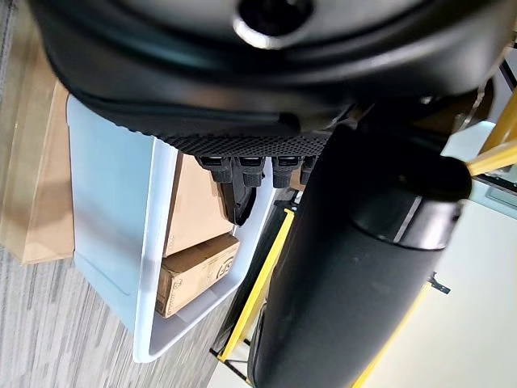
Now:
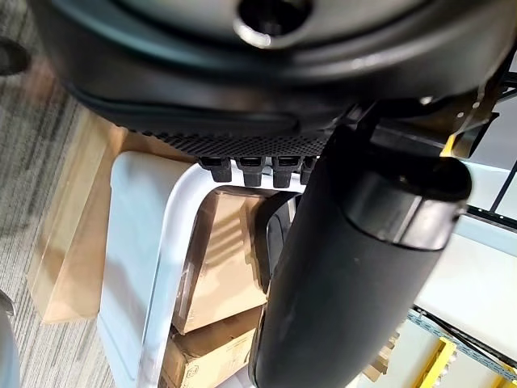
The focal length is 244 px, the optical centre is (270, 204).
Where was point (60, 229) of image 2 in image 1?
[19, 173]
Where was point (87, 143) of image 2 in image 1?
[32, 79]
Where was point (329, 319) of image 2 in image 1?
on the gripper
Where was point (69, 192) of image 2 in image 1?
[20, 134]
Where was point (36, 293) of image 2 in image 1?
[6, 238]
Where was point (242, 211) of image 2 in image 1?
hidden
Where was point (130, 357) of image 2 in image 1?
[122, 276]
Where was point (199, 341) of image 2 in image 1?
[179, 261]
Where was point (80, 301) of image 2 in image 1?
[55, 240]
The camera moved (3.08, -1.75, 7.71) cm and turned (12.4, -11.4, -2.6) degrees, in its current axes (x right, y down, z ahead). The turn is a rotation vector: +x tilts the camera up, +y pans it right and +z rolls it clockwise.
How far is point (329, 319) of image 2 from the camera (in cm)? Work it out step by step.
In image 1: it moves with the camera, so can't triangulate
Estimated depth ≈ 7.1 cm
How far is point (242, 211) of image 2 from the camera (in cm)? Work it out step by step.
In image 1: hidden, so can't triangulate
Estimated depth ≈ 44.0 cm
